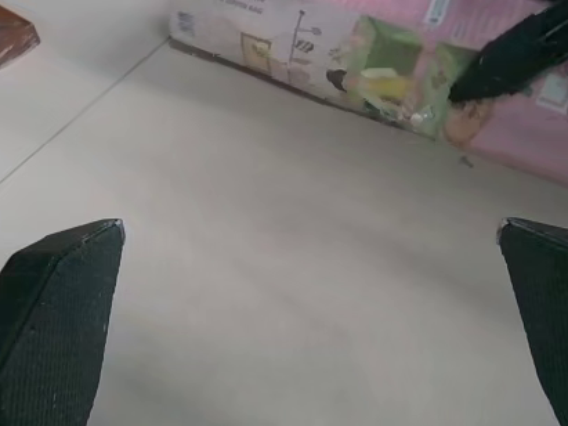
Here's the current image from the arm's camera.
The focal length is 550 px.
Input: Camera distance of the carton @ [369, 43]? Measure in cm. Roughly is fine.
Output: From the lens, the carton @ [369, 43] is about 28 centimetres away.
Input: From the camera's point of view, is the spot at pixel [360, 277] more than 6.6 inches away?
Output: Yes.
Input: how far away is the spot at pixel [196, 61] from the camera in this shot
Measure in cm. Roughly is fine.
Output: The spot at pixel [196, 61] sits 33 centimetres from the camera.
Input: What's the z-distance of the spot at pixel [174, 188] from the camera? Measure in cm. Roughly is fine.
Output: The z-distance from the camera to the spot at pixel [174, 188] is 27 centimetres.
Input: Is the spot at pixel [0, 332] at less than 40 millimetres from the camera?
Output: No.
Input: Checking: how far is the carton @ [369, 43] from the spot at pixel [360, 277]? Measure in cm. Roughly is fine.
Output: The Euclidean distance from the carton @ [369, 43] to the spot at pixel [360, 277] measures 12 centimetres.
